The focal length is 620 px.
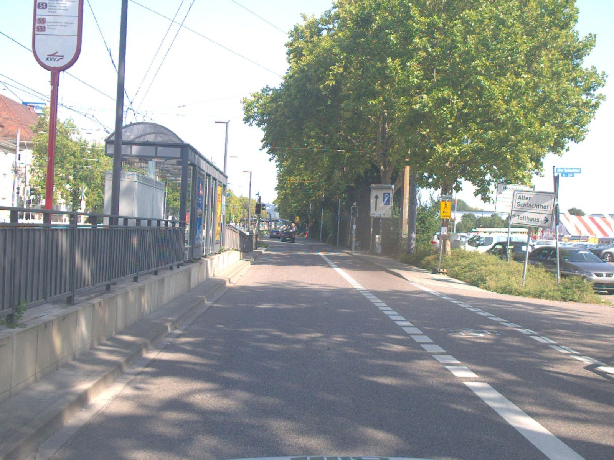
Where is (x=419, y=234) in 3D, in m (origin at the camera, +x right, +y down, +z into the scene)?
(6.52, 0.24, 35.82)

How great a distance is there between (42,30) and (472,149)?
17.8m

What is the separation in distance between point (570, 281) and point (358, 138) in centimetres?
3049

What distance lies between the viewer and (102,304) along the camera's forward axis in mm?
7163

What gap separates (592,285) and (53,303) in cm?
1770

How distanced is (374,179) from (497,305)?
36.0 m

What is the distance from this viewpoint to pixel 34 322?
5279 millimetres

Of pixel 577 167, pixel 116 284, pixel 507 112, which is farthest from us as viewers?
pixel 507 112

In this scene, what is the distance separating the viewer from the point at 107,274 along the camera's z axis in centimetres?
787

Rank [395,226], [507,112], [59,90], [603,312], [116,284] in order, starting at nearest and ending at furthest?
[59,90]
[116,284]
[603,312]
[507,112]
[395,226]

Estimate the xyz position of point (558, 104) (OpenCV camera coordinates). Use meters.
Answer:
(9.68, -4.62, 23.79)

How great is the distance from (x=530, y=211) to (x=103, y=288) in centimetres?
1392

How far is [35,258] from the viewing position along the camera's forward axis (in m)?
5.57

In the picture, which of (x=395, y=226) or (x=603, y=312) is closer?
(x=603, y=312)

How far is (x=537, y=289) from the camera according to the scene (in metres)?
17.4

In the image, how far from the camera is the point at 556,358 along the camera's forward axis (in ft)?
24.6

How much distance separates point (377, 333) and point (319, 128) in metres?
34.7

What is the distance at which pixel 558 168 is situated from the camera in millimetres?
18085

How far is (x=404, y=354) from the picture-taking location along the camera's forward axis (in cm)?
749

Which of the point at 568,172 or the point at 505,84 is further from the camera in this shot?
the point at 505,84

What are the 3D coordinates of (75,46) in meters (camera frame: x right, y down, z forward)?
(-2.53, -1.91, 6.76)

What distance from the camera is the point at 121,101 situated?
343 inches

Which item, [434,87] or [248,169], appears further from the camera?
[248,169]
